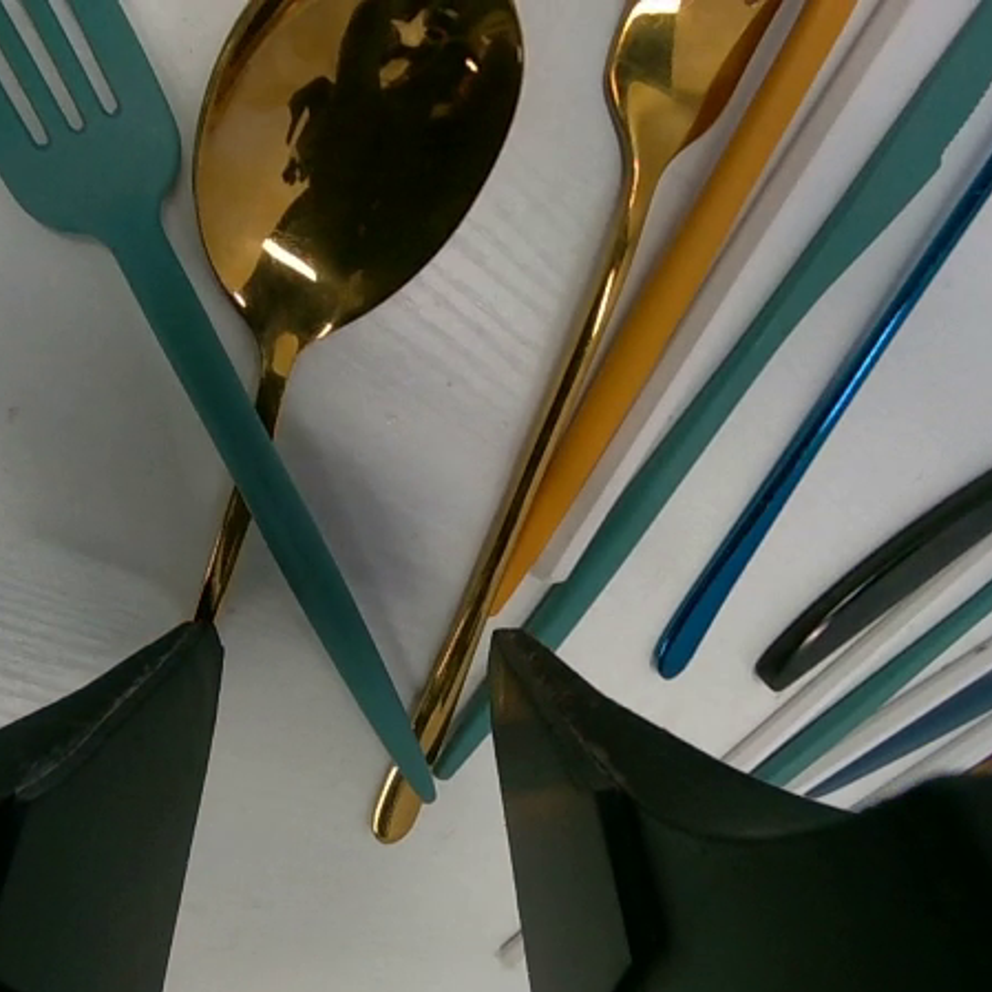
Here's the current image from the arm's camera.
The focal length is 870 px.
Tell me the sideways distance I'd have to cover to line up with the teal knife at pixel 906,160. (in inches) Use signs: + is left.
-3.8
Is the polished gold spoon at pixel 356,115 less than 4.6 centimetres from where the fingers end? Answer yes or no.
no
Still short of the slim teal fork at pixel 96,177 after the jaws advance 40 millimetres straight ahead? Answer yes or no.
no
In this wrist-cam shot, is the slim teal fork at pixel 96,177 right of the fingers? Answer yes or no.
no
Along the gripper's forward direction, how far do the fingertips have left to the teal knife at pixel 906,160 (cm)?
6.7
